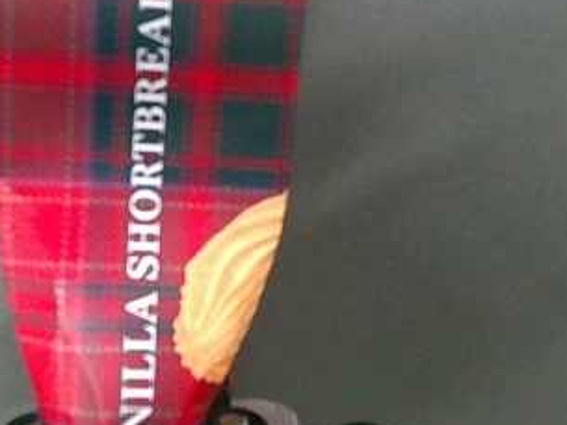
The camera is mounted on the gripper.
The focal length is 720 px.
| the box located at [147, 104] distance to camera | 8.8 cm |
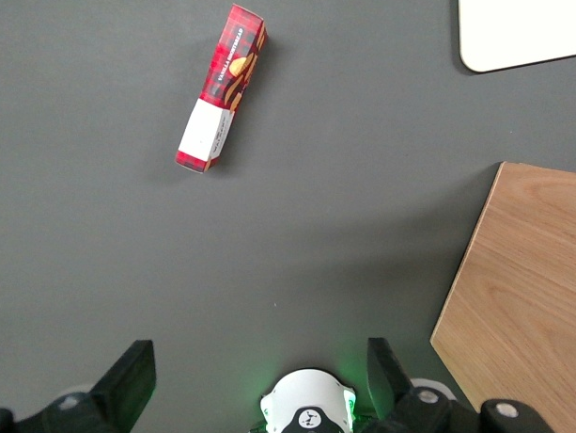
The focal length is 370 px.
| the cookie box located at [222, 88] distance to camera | 46.8 cm |
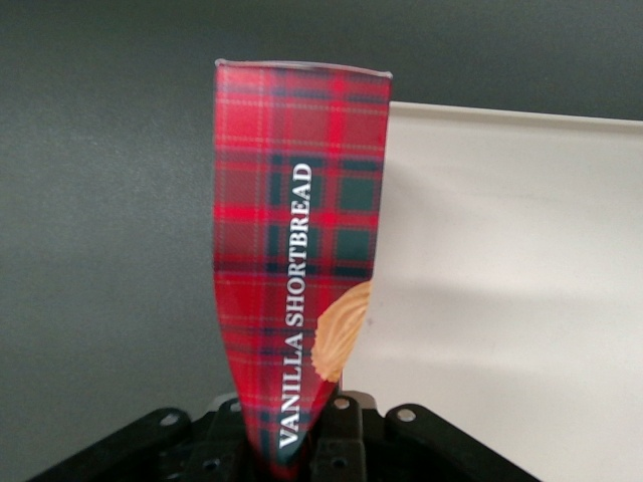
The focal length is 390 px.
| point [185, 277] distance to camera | 22.8 cm |
